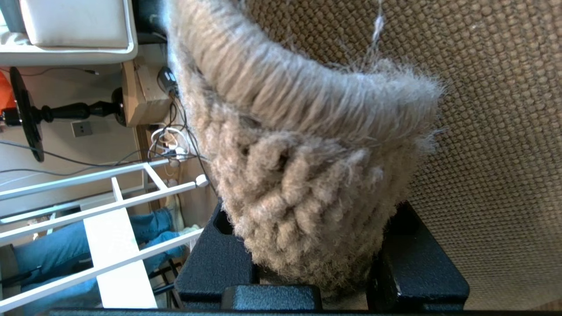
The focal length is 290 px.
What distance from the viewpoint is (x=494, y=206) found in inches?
5.28

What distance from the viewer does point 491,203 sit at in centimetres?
13.4

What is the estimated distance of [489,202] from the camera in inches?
5.27

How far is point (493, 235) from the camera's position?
14.2 centimetres

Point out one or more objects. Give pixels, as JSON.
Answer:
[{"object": "rug", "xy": [308, 176]}]

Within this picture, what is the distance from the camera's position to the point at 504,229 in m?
0.139

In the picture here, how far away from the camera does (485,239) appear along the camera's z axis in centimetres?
14.3
